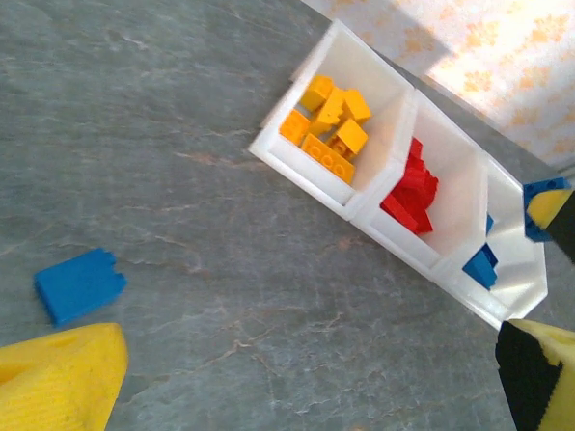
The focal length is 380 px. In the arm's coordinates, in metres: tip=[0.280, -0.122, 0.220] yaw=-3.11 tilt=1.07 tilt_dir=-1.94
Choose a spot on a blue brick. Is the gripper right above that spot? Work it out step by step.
Blue brick: at (82, 283)
Where the gripper would land: (128, 379)
Offset right in the image: about -0.042 m
Offset up in the image: about 0.049 m
Image right, in the arm's axes = (cos(yaw), sin(yaw)) = (cos(-3.11), sin(-3.11)) = (-1.000, -0.032)
Image up, in the arm's axes = (-sin(yaw), cos(yaw)) = (0.032, -1.000)
Move = offset right * image right + offset up * image up = -0.042 * (-1.000, -0.032) + 0.049 * (0.032, -1.000) = (0.044, -0.048) m
Target = tip + move = (0.280, -0.122) + (0.044, -0.048) = (0.324, -0.170) m
Distance to move = sqrt(0.044^2 + (-0.048)^2) = 0.065 m
Lined up (within 0.02 m)? 0.065 >= 0.02, so no
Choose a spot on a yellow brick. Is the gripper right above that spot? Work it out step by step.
Yellow brick: at (320, 88)
Where the gripper would land: (128, 379)
Offset right in the image: about 0.134 m
Offset up in the image: about 0.296 m
Image right, in the arm's axes = (cos(yaw), sin(yaw)) = (cos(-3.11), sin(-3.11)) = (-1.000, -0.032)
Image up, in the arm's axes = (-sin(yaw), cos(yaw)) = (0.032, -1.000)
Move = offset right * image right + offset up * image up = 0.134 * (-1.000, -0.032) + 0.296 * (0.032, -1.000) = (-0.125, -0.300) m
Target = tip + move = (0.280, -0.122) + (-0.125, -0.300) = (0.155, -0.422) m
Distance to move = sqrt((-0.125)^2 + (-0.300)^2) = 0.325 m
Lined up (within 0.02 m)? 0.325 >= 0.02, so no
